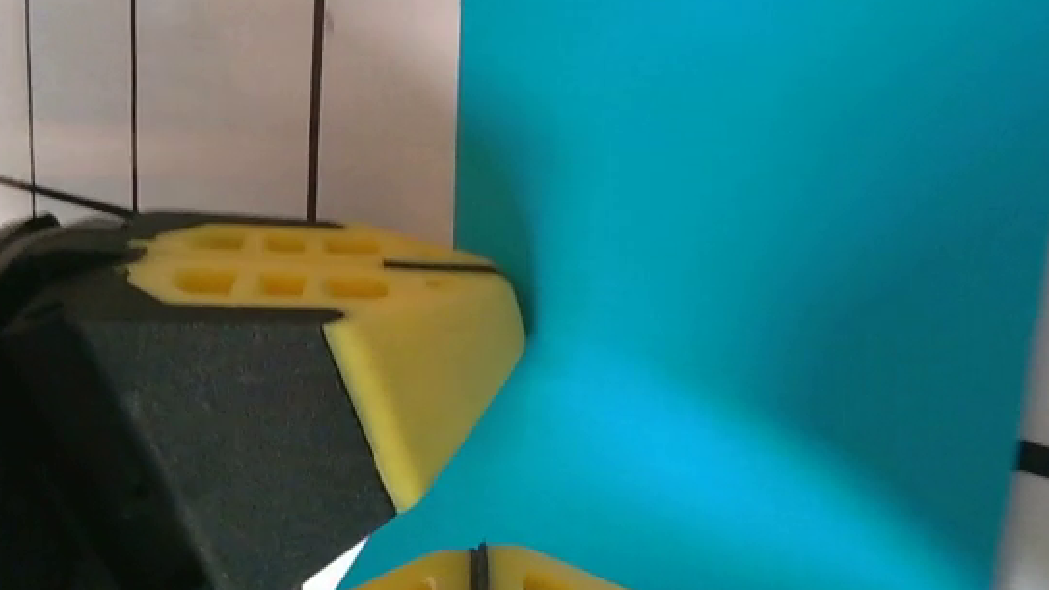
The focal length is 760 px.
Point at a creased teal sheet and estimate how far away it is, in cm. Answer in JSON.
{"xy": [766, 81], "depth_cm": 10.7}
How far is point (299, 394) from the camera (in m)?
0.111
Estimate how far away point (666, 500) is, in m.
0.124
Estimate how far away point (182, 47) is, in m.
0.220
